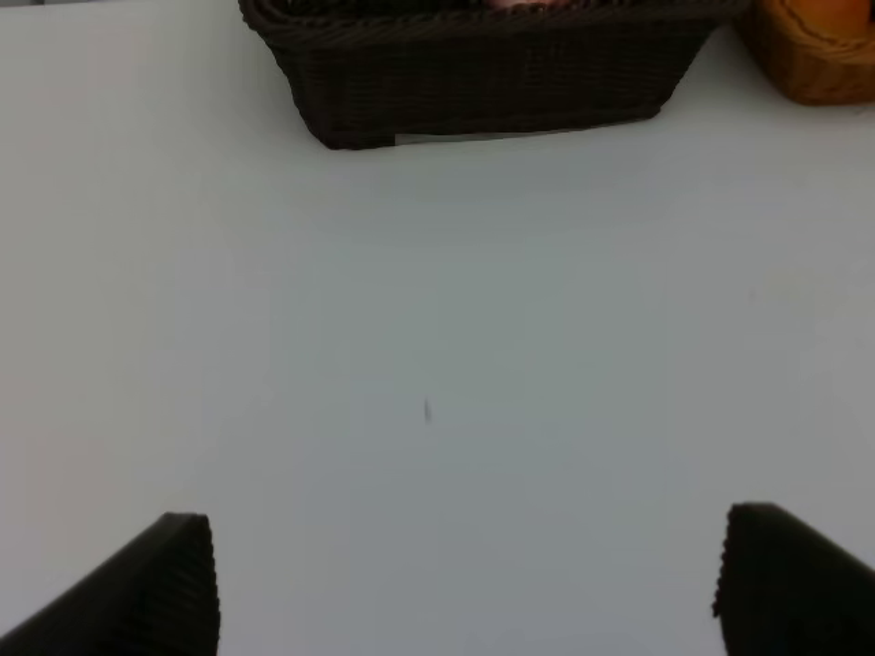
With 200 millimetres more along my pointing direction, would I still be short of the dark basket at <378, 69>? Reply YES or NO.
YES
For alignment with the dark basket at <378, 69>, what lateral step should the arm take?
left: 4 centimetres
